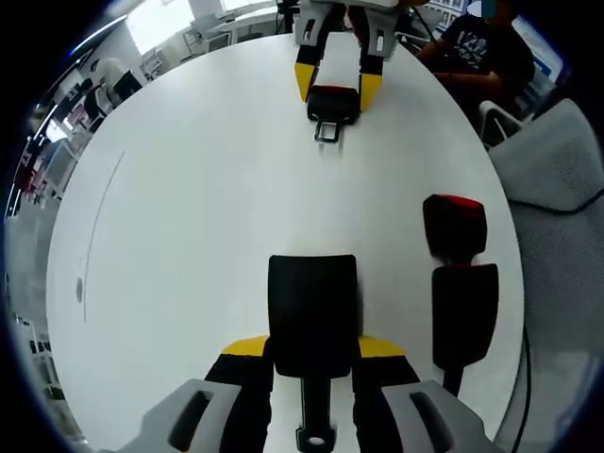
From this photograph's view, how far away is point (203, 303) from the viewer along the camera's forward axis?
0.136 m

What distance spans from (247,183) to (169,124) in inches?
8.54

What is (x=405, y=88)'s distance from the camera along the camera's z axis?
0.201 meters

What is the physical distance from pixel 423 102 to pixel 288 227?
247 millimetres

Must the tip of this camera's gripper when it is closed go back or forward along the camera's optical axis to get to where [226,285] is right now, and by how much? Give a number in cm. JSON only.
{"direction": "forward", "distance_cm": 2.4}

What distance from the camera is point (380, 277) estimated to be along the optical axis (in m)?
0.134

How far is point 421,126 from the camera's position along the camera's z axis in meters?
0.175

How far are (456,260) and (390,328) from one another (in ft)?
0.226

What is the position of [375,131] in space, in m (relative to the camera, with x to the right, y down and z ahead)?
(0.064, -0.110, 0.173)

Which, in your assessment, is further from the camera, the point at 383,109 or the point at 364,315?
the point at 383,109

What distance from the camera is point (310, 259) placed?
10.8cm

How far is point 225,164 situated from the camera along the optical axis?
172 millimetres

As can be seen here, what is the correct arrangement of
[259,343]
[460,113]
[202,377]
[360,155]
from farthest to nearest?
[460,113] → [360,155] → [202,377] → [259,343]

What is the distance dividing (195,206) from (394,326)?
0.193 meters

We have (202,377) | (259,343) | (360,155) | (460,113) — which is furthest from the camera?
(460,113)

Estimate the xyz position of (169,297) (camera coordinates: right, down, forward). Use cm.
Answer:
(-12.5, 5.1, 13.9)

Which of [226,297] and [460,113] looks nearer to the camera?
[226,297]

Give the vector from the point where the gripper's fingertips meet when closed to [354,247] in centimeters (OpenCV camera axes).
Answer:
(2.7, -5.3, 2.6)

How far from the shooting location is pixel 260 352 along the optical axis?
0.266 ft

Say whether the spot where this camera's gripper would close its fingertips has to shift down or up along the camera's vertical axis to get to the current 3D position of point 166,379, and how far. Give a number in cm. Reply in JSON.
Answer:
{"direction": "down", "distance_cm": 7.3}

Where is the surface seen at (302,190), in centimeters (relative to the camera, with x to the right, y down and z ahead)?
(-0.7, -4.0, 15.8)

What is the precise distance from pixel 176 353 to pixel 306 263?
0.144 m

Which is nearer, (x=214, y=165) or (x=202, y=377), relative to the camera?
(x=202, y=377)

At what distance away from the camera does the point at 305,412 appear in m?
0.096

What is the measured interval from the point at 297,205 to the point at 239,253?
59 millimetres

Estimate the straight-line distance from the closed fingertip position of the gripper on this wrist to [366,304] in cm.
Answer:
4.0

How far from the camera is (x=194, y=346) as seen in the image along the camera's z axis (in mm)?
126
